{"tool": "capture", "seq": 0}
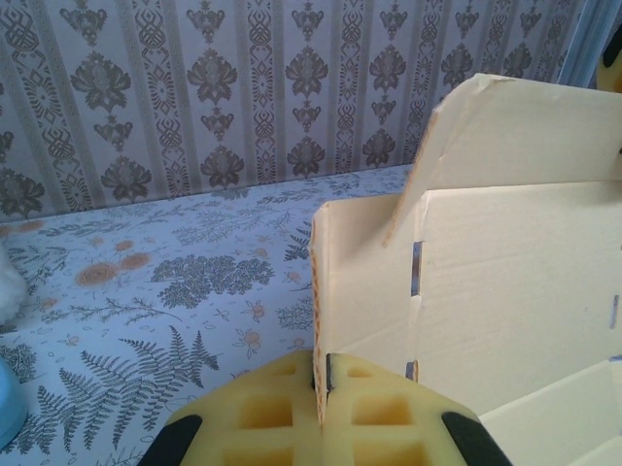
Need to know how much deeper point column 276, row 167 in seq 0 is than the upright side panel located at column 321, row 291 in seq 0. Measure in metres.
0.540 m

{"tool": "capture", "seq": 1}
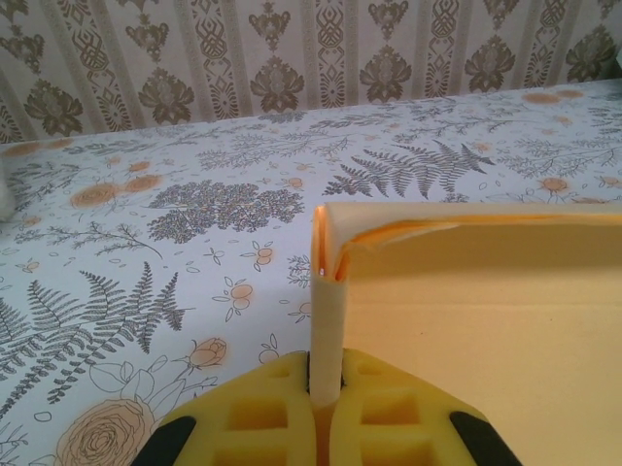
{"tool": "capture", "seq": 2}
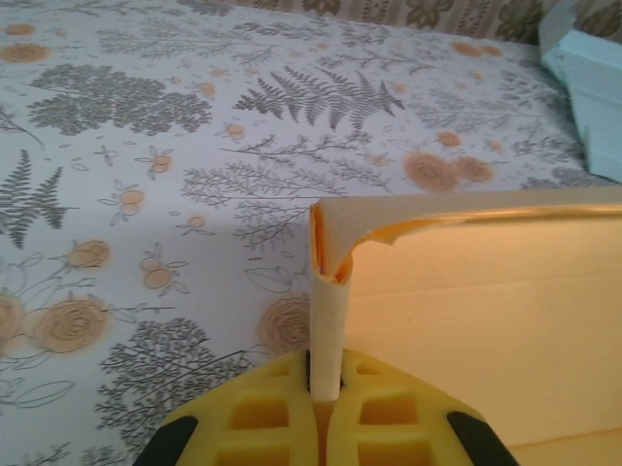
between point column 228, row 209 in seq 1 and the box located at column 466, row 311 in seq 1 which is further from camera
point column 228, row 209 in seq 1

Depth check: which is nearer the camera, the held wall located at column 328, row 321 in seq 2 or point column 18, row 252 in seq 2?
the held wall located at column 328, row 321 in seq 2

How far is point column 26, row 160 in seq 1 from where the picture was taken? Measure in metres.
0.408 m

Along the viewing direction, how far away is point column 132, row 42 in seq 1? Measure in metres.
0.438 m

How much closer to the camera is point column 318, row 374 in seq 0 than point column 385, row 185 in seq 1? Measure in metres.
0.244 m

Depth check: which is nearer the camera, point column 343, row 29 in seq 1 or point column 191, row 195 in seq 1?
point column 191, row 195 in seq 1

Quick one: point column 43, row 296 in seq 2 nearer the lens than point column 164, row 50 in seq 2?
yes

